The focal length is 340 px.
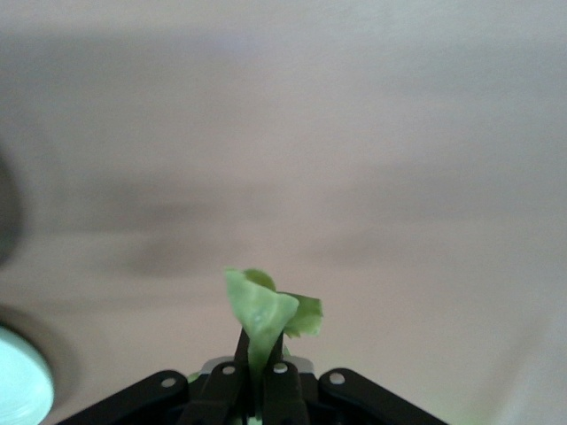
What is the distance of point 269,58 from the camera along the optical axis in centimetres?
23.7

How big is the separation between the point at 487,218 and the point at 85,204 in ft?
1.19

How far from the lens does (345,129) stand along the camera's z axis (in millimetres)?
270

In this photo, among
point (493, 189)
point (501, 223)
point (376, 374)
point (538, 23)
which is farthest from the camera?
point (376, 374)

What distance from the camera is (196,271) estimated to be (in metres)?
0.32

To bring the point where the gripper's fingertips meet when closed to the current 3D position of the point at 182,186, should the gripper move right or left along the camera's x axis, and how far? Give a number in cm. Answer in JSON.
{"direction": "left", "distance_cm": 7.2}

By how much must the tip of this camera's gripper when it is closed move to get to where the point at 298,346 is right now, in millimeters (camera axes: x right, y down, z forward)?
(25, 92, 227)

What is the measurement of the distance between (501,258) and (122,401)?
1.242 ft

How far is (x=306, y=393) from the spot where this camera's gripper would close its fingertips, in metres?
0.06

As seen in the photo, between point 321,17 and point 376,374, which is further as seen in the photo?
point 376,374

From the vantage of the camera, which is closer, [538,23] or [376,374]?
[538,23]

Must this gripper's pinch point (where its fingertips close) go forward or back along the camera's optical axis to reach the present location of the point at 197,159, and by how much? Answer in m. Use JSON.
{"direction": "forward", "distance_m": 0.104}

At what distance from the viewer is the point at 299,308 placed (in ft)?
0.52

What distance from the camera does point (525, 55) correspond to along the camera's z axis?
0.26 meters

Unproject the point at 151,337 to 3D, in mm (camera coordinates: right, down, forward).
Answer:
(-140, 130, 358)

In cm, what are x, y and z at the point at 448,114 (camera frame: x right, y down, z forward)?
(13.0, -7.9, 27.2)

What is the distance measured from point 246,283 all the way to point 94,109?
18.7 cm

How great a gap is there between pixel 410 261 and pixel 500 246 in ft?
0.31

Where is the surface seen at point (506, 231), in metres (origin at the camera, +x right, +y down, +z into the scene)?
(0.221, 0.018, 0.340)

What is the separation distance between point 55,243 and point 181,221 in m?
0.11

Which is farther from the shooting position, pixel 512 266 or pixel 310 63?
pixel 512 266

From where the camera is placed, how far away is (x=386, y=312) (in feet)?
1.25

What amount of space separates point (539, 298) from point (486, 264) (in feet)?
0.34

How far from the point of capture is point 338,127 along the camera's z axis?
0.27 m

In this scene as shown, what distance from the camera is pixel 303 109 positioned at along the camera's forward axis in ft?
0.85

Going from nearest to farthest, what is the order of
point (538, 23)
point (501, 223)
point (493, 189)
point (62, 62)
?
1. point (62, 62)
2. point (538, 23)
3. point (493, 189)
4. point (501, 223)

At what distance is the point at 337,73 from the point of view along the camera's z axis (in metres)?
0.25
